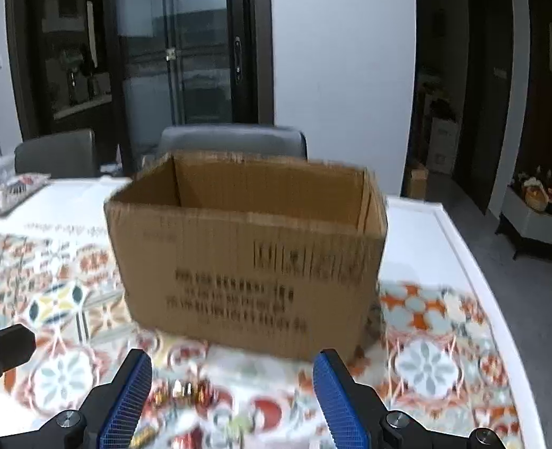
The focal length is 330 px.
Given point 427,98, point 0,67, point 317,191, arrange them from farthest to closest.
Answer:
point 427,98
point 0,67
point 317,191

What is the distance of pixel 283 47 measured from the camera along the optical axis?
1.228 m

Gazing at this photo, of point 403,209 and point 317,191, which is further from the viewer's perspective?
point 403,209

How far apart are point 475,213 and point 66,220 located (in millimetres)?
2861

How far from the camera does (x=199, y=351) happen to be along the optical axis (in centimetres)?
30.4

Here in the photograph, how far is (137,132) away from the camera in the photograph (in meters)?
1.620

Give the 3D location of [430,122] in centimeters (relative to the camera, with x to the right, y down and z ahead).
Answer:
(167.2, -112.2, 311.9)

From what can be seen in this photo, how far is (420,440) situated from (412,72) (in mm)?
1434

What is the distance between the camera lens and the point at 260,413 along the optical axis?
0.246 meters

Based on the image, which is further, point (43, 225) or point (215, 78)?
point (215, 78)

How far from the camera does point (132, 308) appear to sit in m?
0.309

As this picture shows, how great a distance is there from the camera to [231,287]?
26.3 centimetres

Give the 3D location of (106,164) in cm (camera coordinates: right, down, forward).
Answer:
(-136.7, -53.2, 240.0)

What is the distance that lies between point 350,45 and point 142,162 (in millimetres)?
1233

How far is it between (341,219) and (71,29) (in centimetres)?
297.1

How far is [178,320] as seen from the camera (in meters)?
0.301

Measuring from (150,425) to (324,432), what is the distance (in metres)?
0.149

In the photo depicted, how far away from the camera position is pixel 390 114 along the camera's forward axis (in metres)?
1.297

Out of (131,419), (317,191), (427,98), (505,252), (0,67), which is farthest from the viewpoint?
(427,98)

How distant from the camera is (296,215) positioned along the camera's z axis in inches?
14.98

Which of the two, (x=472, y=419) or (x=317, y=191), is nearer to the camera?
(x=472, y=419)

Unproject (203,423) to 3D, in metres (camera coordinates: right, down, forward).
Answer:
(-0.057, 0.166, 0.232)

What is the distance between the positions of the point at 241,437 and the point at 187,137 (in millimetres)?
689
